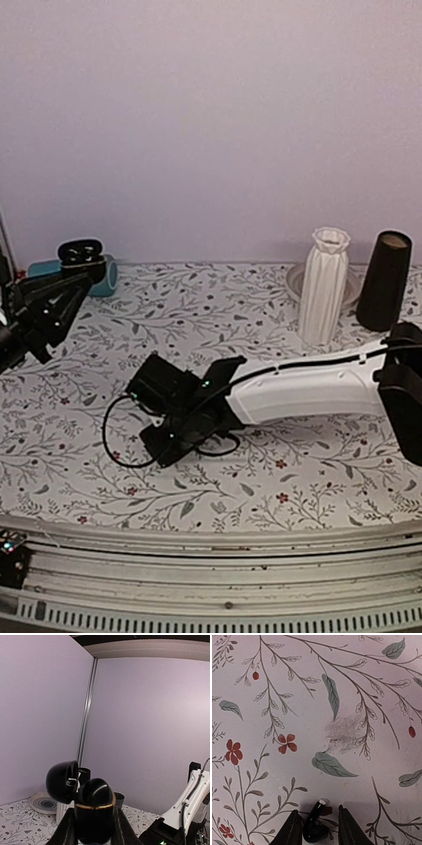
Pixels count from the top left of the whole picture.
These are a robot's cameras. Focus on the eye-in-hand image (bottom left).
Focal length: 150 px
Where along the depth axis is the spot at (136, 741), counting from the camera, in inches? That's 34.1 inches.
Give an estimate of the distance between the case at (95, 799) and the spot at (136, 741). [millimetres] That's roughly 821 millimetres.
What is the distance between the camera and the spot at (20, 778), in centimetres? 62.2 centimetres from the camera.
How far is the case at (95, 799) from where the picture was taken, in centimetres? Roughly 6.7 centimetres from the viewpoint.
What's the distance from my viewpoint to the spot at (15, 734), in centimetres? I'd say 57.3 centimetres.
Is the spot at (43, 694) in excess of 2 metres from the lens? no
